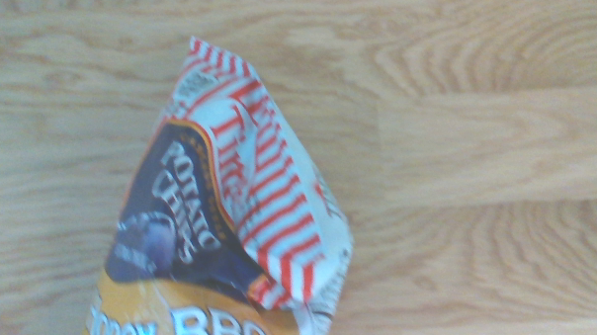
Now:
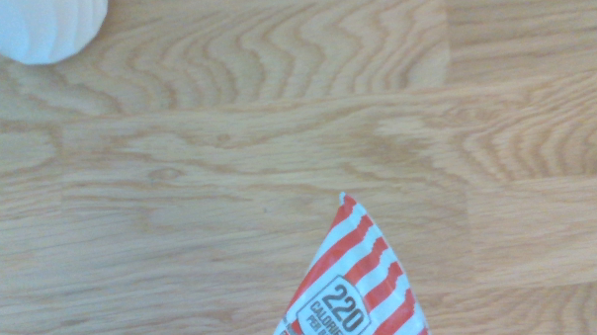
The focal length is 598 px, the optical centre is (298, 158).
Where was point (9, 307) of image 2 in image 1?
out of view
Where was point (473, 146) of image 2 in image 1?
[385, 60]
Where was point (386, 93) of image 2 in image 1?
[300, 2]
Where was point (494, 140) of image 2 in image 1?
[406, 54]
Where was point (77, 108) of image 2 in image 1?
out of view
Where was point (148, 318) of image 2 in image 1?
[42, 229]
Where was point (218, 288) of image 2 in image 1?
[117, 199]
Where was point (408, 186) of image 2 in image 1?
[319, 99]
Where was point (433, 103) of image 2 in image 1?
[348, 14]
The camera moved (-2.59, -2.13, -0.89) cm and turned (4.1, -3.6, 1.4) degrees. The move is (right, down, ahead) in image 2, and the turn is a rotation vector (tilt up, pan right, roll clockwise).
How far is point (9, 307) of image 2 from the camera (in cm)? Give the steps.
Same point in image 1: out of view, so can't triangulate
Depth ≈ 28.7 cm
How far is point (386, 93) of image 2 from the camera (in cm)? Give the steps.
Same point in image 1: (300, 2)
Lens distortion: small
Without the rotation = (300, 2) rotated by (-4.1, 3.6, -1.4) degrees = (334, 46)
Parallax in x = 334 − 386 = -52 px
Pixels from centre = 334 − 298 = 36 px
Depth = (focal length × move right − pixels from centre × move ahead) / parallax = (598 × (-2.59) − 36 × (-0.89)) / (-52) = (-1548.82 − (-32.04)) / (-52) = -1516.78 / (-52) = 29.2 cm
